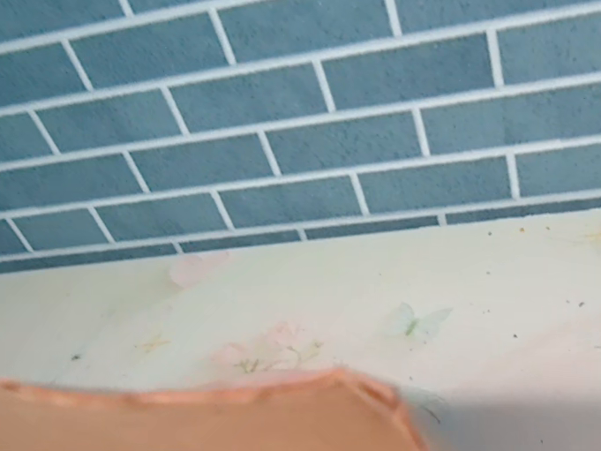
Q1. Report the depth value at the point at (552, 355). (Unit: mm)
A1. Roughly 309 mm

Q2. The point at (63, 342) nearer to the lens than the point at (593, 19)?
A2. No

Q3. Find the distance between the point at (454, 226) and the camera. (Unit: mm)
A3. Roughly 460 mm

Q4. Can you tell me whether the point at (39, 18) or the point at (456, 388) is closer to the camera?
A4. The point at (456, 388)

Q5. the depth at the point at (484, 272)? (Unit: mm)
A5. Roughly 396 mm

